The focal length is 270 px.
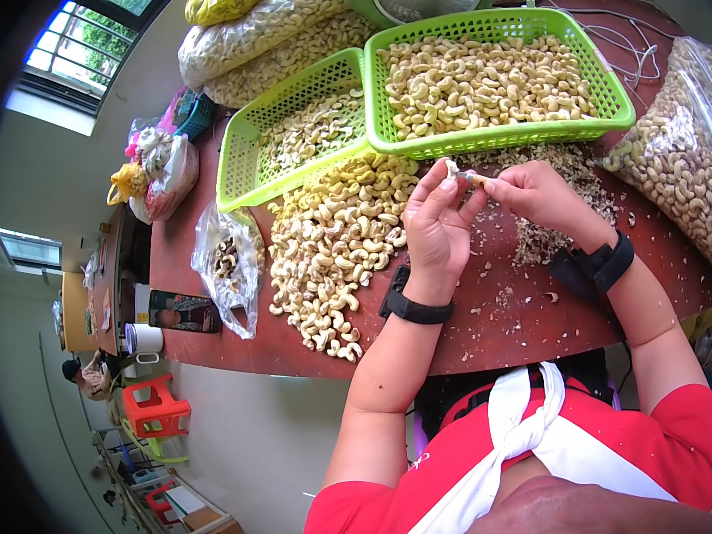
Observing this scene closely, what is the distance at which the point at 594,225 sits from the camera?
0.172 metres

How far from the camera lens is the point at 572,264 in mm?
220

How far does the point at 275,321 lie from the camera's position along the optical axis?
457 millimetres

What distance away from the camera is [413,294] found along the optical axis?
0.276 meters

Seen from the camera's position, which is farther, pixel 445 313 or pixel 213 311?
pixel 213 311

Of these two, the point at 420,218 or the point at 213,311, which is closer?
the point at 420,218

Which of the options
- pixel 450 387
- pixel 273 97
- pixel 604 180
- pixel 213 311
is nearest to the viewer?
pixel 604 180

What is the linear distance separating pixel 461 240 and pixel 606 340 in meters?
0.240

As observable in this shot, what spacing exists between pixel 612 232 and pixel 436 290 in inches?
7.60

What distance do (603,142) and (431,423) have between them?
1.722ft

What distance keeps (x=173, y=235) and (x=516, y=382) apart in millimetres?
880

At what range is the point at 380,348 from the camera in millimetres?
299

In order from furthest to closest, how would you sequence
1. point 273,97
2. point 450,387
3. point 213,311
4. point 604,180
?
point 213,311, point 273,97, point 450,387, point 604,180

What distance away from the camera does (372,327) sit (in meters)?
0.374

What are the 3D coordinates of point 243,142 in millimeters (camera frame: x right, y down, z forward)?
(-249, -262, 509)

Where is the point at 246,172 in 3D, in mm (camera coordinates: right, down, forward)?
(-229, -191, 506)

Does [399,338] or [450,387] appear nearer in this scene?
[399,338]

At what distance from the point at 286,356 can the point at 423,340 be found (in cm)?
25.4

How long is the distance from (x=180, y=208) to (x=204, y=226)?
1.234 feet

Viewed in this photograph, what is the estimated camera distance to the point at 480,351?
304 mm

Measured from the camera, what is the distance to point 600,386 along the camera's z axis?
0.888ft

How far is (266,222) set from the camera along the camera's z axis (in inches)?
19.39

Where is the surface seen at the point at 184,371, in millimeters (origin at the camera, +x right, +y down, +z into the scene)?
(-1141, 663, 1430)
